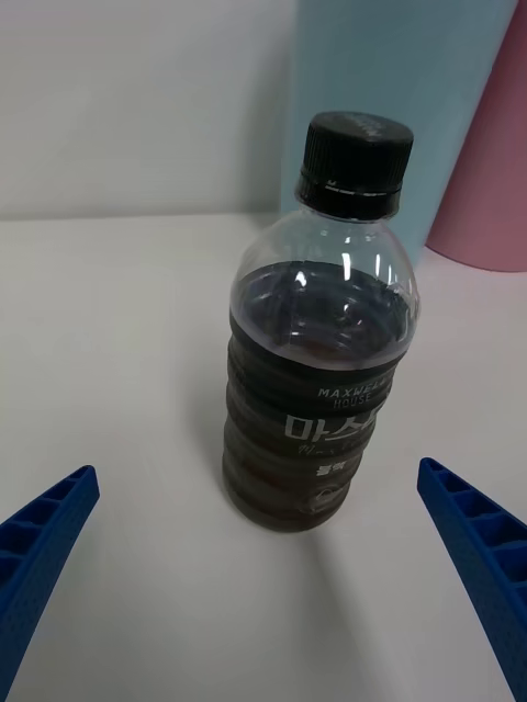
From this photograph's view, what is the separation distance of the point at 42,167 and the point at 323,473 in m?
0.412

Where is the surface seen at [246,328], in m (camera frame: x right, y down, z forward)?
(-0.005, -0.009, 0.148)

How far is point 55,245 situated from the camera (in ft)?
1.361

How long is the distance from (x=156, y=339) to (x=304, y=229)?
0.208m

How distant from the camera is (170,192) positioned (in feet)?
1.523

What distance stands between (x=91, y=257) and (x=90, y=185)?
0.304 ft

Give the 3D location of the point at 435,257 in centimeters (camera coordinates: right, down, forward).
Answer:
(18.4, -10.2, 45.6)

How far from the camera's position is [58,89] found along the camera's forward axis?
0.383 m

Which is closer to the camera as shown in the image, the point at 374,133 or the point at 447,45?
the point at 374,133

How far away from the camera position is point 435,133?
1.038 feet

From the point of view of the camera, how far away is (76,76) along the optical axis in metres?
0.380

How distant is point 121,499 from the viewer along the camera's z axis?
0.726ft

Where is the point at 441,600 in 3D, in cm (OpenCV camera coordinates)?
(8.1, 11.2, 19.3)

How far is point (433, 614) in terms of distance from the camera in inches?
7.44

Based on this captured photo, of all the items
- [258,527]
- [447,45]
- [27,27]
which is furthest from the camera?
[27,27]

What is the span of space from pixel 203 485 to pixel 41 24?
0.393 m

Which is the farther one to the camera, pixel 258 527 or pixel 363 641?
pixel 258 527

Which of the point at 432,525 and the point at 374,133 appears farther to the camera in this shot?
the point at 432,525

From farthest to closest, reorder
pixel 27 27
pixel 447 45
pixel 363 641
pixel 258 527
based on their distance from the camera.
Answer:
pixel 27 27 > pixel 447 45 > pixel 258 527 > pixel 363 641

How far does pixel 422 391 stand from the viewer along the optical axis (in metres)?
0.295

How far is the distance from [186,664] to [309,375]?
12.9 cm

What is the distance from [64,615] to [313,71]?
36.7 cm

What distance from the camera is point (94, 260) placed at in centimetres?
40.0
